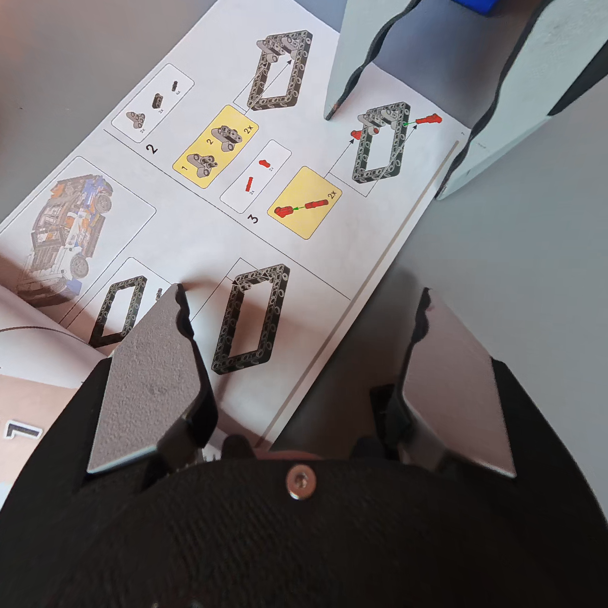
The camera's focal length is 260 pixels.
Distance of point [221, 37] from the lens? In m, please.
0.171 m

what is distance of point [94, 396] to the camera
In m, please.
0.070 m

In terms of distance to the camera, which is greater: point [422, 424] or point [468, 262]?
point [468, 262]

